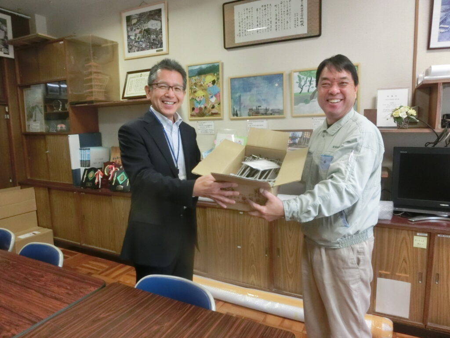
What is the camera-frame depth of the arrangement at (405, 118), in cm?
208.0
